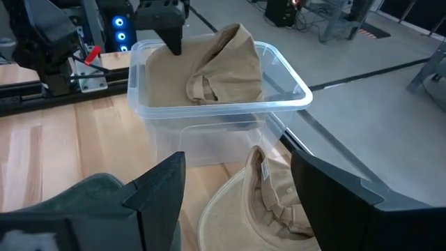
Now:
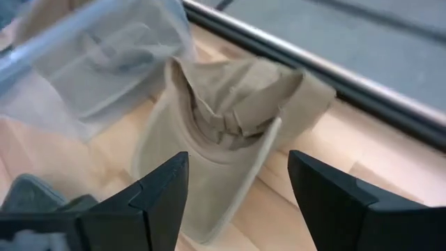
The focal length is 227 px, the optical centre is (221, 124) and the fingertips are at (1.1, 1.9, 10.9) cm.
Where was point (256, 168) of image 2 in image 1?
out of view
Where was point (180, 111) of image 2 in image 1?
[248, 187]
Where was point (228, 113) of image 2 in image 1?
[288, 208]
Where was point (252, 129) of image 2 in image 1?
[302, 228]
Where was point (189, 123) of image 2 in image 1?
[250, 199]
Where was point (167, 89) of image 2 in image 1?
[246, 167]
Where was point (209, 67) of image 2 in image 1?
[275, 165]
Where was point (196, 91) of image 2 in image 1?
[270, 180]
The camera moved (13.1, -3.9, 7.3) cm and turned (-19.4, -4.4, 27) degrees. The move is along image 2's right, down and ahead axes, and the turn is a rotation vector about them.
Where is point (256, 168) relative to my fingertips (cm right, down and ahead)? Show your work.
Same point in image 1: out of view, so can't triangulate
Depth ~ 18.4 cm
Right of the camera = (x - centre x) * depth / focal length = (256 - 221) * 18.4 / 227 = 2.8 cm
Down from the camera = (y - centre y) * depth / focal length = (168 - 124) * 18.4 / 227 = 3.6 cm
From the fingertips = (right, down, depth) - fingertips = (2.8, 3.6, 18.4) - (1.1, 1.9, 10.9) = (1.7, 1.7, 7.5) cm
If I closed now, would that point be between the fingertips? no
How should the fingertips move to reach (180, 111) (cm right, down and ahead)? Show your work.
Same point in image 1: (248, 187)
Lens distortion: small
Corrected for the turn = (248, 187) rotated by (19.4, 4.4, -27) degrees = (272, 89)
Disparity in x = 272 - 180 = 92 px
Pixels from centre = 272 - 221 = 51 px
Depth = (focal length * move right - pixels from centre * move ahead) / disparity = (227 * 13.1 - 51 * 7.3) / 92 = (2973.7 - 372.3) / 92 = 2601.4 / 92 = 28.3 cm
Right of the camera = (x - centre x) * depth / focal length = (180 - 221) * 28.3 / 227 = -5.1 cm
Down from the camera = (y - centre y) * depth / focal length = (111 - 124) * 28.3 / 227 = -1.6 cm
From the fingertips = (right, down, depth) - fingertips = (-5.1, -1.6, 28.3) - (1.1, 1.9, 10.9) = (-6.2, -3.5, 17.4) cm
If I closed now, would that point be between the fingertips? no
